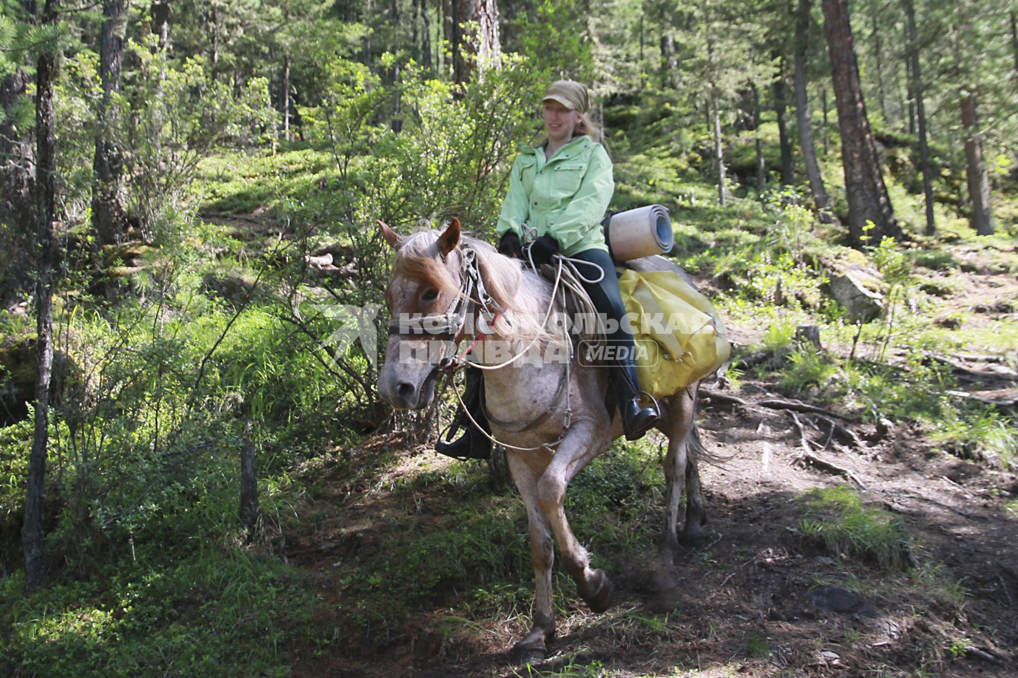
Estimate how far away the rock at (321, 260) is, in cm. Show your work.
Endpoints: (306, 261), (333, 258)
True span ≈ 32.2 cm
Apparent span = √((333 - 306)² + (261 - 258)²) = 27 px
Focal length ≈ 660 px
Distance from the camera = focal length × true span / apparent span = 660 × 32.2 / 27 = 787.1 cm
